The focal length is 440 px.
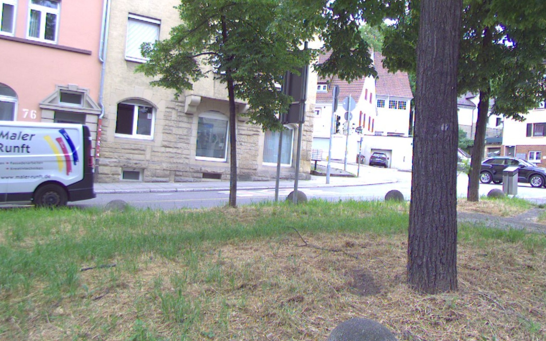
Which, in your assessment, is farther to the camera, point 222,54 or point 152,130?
point 152,130

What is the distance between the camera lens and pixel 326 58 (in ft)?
19.7

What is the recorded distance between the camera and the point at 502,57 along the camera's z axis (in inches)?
404

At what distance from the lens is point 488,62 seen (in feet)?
35.9

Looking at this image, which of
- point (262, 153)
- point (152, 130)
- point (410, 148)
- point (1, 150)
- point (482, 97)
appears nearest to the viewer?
point (410, 148)

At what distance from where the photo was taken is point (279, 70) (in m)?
8.73

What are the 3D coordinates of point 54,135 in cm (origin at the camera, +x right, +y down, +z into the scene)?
(-467, -73, 924)

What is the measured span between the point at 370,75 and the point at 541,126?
171 ft

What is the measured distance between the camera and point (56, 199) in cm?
938

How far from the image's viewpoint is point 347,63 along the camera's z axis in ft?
18.6

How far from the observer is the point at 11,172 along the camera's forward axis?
885cm

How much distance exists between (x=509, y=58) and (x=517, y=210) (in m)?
3.62

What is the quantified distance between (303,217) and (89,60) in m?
12.7

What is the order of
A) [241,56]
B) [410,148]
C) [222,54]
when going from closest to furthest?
1. [410,148]
2. [241,56]
3. [222,54]

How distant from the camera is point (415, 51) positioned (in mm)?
4093

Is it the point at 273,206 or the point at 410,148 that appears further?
the point at 273,206

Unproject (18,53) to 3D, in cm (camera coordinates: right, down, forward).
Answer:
(-896, -396, 1511)

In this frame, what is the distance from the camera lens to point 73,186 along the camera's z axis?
9.49 m

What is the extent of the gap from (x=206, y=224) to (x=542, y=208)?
9.45 metres

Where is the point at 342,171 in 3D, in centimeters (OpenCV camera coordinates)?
(409, 6, 2581)

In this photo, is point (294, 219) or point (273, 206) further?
point (273, 206)

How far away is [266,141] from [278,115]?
11.2 metres

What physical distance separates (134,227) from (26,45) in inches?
499
